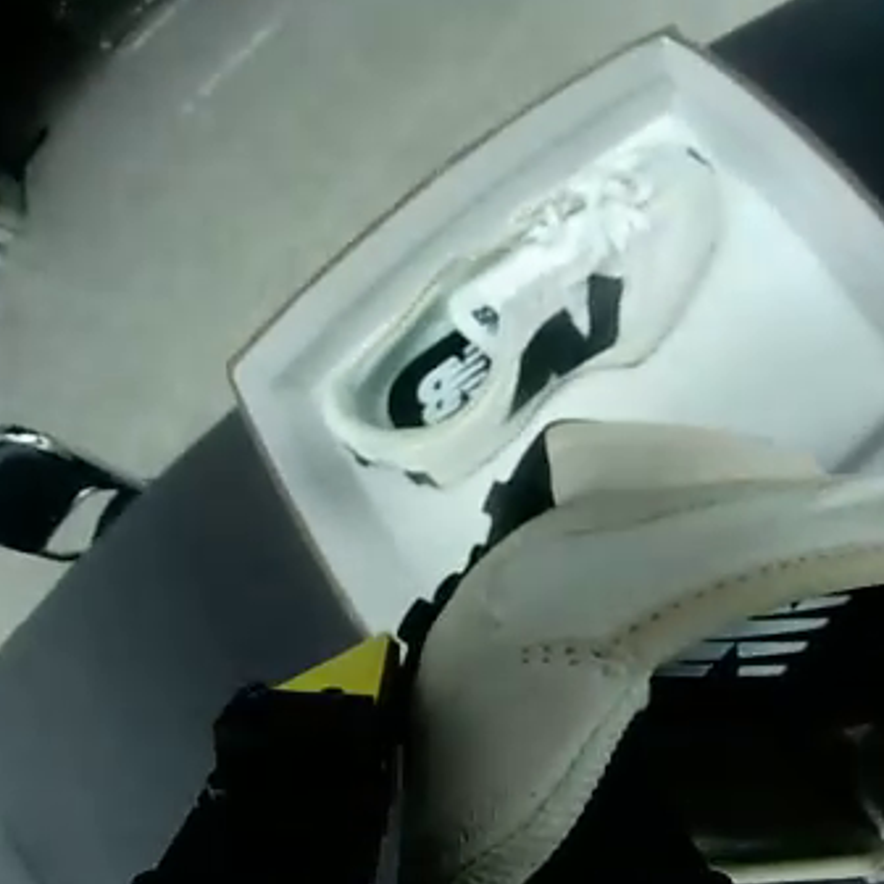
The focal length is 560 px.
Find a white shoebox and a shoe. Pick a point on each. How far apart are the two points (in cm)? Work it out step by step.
White shoebox: at (819, 343), depth ≈ 30.9 cm
Shoe: at (580, 293), depth ≈ 29.7 cm
Gap in the image plane ≈ 18.0 cm
Depth gap = 30.9 - 29.7 = 1.2 cm
Distance = sqrt(gap in the image plane^2 + depth gap^2) = sqrt(18.0^2 + 1.2^2) = 18.0 cm
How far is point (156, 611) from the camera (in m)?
0.480
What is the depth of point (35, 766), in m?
0.564
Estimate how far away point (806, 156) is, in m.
0.247
